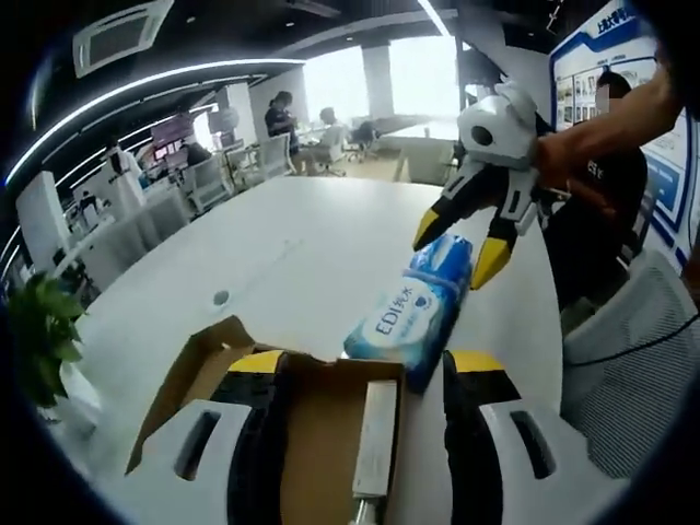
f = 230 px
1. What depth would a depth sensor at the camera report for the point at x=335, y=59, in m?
About 3.782 metres
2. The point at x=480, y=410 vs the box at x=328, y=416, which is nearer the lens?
The point at x=480, y=410
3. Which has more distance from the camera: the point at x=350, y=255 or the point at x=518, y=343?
The point at x=350, y=255
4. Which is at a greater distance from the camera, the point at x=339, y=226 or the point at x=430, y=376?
The point at x=339, y=226
